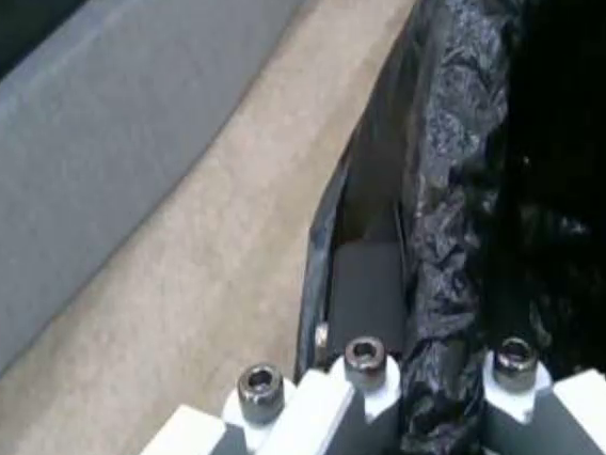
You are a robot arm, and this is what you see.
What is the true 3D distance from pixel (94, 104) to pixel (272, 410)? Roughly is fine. approximately 50 cm
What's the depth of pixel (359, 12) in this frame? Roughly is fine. approximately 78 cm
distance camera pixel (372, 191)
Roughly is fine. approximately 13 cm
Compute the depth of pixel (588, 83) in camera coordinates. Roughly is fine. approximately 17 cm
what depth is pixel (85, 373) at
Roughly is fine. approximately 53 cm
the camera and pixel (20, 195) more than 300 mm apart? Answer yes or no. yes
